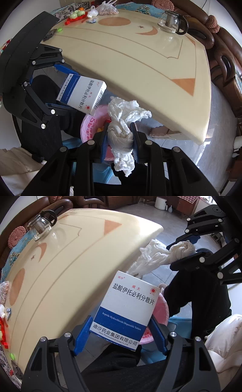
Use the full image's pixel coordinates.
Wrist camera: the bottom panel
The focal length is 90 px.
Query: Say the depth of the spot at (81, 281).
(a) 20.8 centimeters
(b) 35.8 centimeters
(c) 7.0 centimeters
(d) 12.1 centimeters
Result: (a) 20.8 centimeters
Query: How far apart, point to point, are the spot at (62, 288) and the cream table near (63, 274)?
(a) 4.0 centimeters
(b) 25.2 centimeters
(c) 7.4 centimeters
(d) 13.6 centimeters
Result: (a) 4.0 centimeters
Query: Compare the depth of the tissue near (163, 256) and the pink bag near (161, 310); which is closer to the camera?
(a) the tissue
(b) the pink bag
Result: (a) the tissue
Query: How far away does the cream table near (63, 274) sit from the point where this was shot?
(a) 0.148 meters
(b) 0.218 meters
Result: (b) 0.218 meters
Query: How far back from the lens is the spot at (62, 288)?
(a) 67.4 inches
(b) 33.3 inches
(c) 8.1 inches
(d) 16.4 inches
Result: (c) 8.1 inches
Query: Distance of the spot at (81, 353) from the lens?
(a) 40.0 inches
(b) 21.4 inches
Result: (b) 21.4 inches
